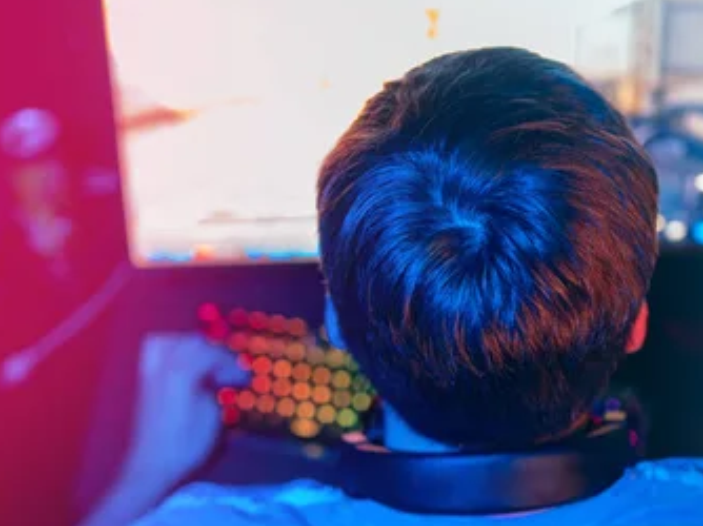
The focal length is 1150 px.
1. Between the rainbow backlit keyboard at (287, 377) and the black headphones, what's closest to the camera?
The black headphones
